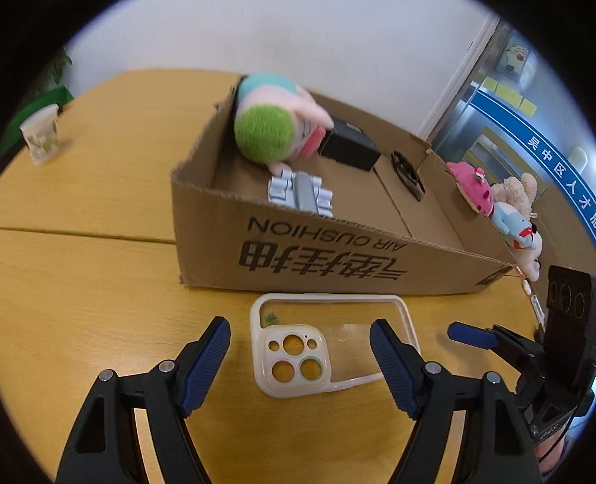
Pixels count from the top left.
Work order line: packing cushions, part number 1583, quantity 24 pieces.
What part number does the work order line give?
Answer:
1583
what is distance between the brown cardboard box at 372,260 and the point at 300,191
Answer in a sentence.
Answer:
A string stretched from the brown cardboard box at 372,260 to the point at 300,191 would measure 10.4 centimetres.
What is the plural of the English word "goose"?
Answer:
Geese
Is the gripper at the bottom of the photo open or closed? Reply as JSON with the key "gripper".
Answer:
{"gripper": "open"}
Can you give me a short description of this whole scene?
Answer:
An open cardboard box holding a plush toy and a few other items sits on a wooden table, with a pale phone case lying in front of it. A gripper's two fingers reach in from the bottom of the photo, and another black gripper is visible at the right. A paper cup stands on the left, and more plush toys are at the right behind the box.
I'm trying to tell which is farther from the camera, the surface at 298,170 or the point at 350,147. Answer in a sentence.
Answer:
Checking the surface at 298,170 against the point at 350,147, the farther from the camera turns out to be the point at 350,147.
Between the brown cardboard box at 372,260 and the point at 300,191, which is at greater depth? Answer in a sentence.
Answer:
For the brown cardboard box at 372,260 versus the point at 300,191, the deeper object is the point at 300,191.
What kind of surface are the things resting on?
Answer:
A light wooden table
Give the depth of the surface at 438,373 relative to the camera. Answer in a sentence.
Answer:
Measured from the camera, the surface at 438,373 is 6.6 centimetres away.
